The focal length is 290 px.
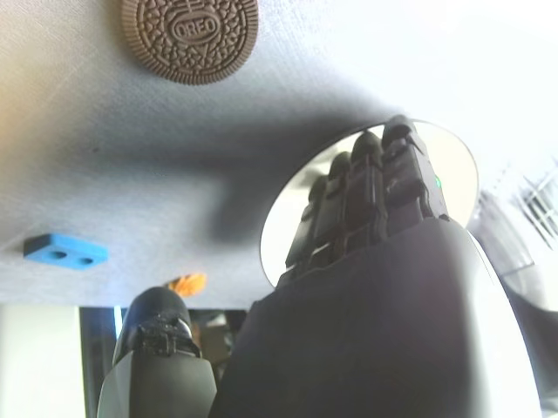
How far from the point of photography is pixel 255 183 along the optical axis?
0.20 meters

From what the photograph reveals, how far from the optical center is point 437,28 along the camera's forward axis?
142mm

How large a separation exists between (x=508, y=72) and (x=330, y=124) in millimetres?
136

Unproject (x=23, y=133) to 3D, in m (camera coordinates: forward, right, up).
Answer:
(0.109, -0.107, 0.035)

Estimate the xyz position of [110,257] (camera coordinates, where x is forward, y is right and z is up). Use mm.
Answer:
(224, -147, -27)

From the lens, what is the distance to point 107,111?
4.55 inches

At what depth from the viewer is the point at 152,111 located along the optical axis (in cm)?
12.3

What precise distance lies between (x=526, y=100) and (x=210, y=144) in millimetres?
260

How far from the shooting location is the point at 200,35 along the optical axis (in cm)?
9.6

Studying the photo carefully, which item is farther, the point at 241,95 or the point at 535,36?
the point at 535,36

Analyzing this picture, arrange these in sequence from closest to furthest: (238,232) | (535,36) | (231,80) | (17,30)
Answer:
(17,30)
(231,80)
(535,36)
(238,232)

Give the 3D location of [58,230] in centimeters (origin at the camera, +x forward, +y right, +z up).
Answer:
(17.1, -14.4, -0.5)

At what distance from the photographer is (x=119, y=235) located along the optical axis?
201 millimetres

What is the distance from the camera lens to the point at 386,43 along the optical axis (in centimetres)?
13.8

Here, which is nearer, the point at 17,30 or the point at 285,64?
the point at 17,30

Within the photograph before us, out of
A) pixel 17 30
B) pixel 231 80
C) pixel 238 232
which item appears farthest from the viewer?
pixel 238 232

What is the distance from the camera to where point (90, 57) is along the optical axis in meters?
0.09

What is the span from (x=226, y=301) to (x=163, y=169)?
14.70 inches

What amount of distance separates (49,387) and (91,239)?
1.355 feet

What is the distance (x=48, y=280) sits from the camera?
0.721 feet

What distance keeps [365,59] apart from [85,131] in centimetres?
13.2

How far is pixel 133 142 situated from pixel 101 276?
169 millimetres

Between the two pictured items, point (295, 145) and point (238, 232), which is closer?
point (295, 145)
